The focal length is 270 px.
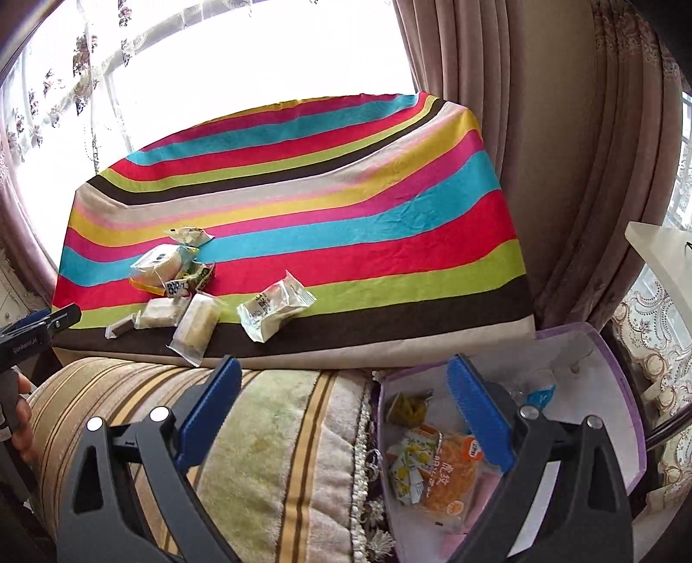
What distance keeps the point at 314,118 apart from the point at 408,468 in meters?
0.71

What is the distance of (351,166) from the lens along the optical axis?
1.583 ft

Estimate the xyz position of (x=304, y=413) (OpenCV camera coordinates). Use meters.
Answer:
(-0.030, 0.095, 0.180)

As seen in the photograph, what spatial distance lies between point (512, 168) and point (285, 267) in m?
0.57

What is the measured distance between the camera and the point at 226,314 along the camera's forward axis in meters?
0.28

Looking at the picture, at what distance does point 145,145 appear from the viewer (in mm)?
602

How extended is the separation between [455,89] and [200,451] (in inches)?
22.95

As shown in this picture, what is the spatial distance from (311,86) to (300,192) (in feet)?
1.15

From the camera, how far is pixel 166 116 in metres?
0.56

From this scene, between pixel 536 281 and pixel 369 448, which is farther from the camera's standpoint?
pixel 536 281

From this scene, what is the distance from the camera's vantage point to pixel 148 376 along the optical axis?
197 millimetres

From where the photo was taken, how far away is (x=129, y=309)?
1.001ft

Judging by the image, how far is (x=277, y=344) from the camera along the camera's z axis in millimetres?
250

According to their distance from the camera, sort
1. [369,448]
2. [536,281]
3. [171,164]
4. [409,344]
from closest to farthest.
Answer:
[369,448], [409,344], [171,164], [536,281]

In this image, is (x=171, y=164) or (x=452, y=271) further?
(x=171, y=164)

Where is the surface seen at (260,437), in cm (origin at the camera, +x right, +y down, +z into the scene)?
(-5.6, 10.0, 14.9)

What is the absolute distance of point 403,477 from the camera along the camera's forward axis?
0.722 ft

